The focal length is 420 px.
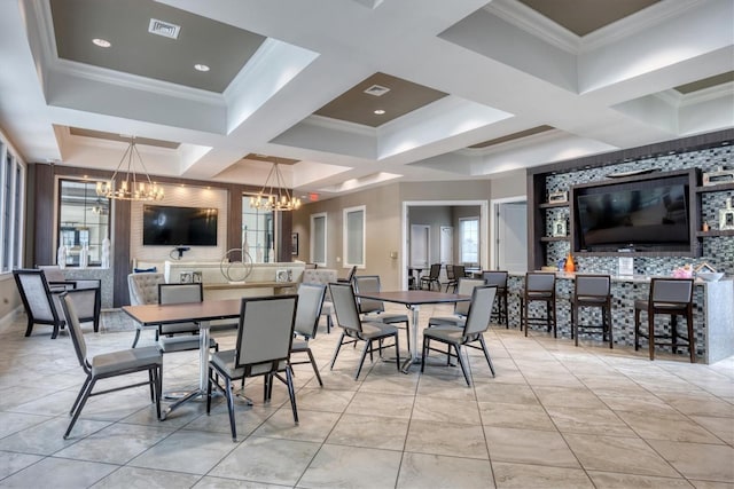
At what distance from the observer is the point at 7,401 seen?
3.28 meters

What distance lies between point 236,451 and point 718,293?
540 cm

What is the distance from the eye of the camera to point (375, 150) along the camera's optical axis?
723cm

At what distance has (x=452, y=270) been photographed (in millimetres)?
12406

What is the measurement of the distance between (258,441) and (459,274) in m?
9.02

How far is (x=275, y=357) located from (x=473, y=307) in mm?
1840

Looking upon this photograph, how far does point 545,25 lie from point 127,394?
15.7 feet

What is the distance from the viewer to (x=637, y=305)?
5.13 meters

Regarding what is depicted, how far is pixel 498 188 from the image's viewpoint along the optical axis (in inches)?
355

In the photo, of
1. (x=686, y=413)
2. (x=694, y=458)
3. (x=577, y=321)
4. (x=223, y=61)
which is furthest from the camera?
(x=577, y=321)

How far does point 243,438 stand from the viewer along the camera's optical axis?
2.69 metres

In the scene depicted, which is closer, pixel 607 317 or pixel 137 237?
pixel 607 317

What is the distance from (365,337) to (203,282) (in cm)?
287

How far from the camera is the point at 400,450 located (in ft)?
8.33

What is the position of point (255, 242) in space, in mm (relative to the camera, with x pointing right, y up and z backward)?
(-2826, 58, -10711)

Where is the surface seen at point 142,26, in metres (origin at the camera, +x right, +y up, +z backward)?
(-2.05, 2.00, -3.88)

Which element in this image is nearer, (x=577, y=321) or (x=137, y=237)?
(x=577, y=321)

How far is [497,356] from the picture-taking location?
4.90m

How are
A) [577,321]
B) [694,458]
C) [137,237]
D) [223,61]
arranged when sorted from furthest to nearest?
1. [137,237]
2. [577,321]
3. [223,61]
4. [694,458]

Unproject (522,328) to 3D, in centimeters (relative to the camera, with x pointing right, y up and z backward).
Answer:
(244, -131, -665)

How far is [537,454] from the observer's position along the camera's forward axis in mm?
2516

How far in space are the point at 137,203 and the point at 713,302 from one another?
9953mm

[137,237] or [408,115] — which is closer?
[408,115]
